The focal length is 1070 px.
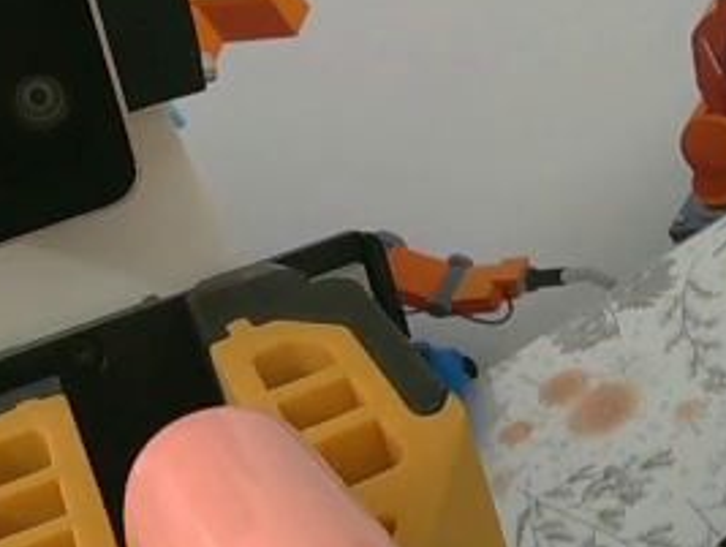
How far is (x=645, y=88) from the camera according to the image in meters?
0.718

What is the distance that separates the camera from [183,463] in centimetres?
9.8

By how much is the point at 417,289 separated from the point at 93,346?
578 millimetres

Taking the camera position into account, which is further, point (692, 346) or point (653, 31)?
point (653, 31)

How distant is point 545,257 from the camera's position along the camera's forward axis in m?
0.753

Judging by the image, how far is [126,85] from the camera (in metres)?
0.173

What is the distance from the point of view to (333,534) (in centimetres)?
8.5

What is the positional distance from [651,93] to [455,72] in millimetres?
134

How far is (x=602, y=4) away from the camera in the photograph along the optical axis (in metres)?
0.693

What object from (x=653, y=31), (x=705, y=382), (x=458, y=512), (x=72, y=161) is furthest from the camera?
(x=653, y=31)

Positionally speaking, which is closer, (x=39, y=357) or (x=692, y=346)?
(x=39, y=357)

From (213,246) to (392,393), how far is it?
0.066 m

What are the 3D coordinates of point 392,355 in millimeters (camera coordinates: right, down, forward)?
(4, 11, 151)

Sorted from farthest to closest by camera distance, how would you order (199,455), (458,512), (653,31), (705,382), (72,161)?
(653,31) > (705,382) > (72,161) > (458,512) > (199,455)

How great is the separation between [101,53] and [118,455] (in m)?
0.068

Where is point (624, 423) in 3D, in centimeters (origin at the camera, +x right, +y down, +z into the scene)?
(13.6, 7.8, 56.9)

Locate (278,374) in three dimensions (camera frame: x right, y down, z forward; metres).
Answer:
(-0.012, 0.015, 0.156)

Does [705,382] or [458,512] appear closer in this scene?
[458,512]

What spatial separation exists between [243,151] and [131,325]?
52.9 cm

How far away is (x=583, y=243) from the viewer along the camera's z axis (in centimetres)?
75.3

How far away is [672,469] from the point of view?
520 mm

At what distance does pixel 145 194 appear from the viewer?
0.596 feet

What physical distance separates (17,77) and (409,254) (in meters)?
0.590
